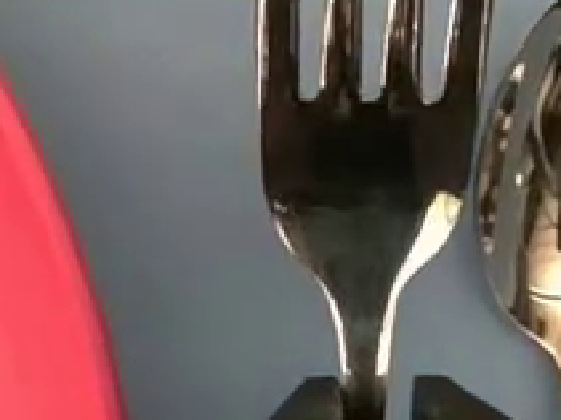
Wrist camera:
sensor-to-surface at (x=530, y=136) distance:
11.9 centimeters
nearer to lens (the surface at (x=25, y=22) / the surface at (x=283, y=22)):
the surface at (x=283, y=22)
3D distance between the surface at (x=283, y=22) and the surface at (x=147, y=99):
3.7 centimeters
range the surface at (x=394, y=203) to the surface at (x=150, y=245):
4.7 centimeters
camera range gap the surface at (x=147, y=99) over the surface at (x=394, y=203):
3.5 centimeters
the surface at (x=150, y=245) z-depth:
13.2 centimeters
the surface at (x=168, y=51) camera range:
13.3 centimeters
